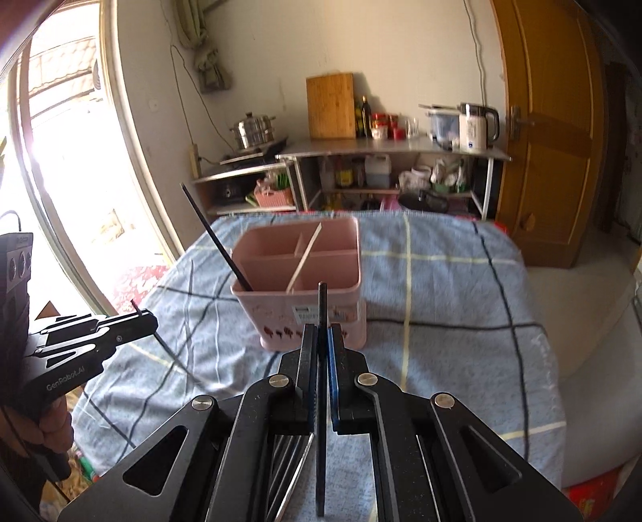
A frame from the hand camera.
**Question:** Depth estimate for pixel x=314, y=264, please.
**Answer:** 11.1 inches

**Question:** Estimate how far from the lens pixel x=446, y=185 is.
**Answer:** 50.5 inches

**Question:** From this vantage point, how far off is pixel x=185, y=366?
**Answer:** 12.4 inches

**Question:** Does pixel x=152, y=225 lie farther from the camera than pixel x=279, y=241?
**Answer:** yes

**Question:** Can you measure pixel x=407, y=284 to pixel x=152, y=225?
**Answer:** 61.5 inches

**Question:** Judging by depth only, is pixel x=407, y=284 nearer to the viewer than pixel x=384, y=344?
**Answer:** no

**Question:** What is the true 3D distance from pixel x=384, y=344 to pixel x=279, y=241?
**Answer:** 7.6 inches

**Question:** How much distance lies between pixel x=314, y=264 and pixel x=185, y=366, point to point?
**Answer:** 9.9 inches

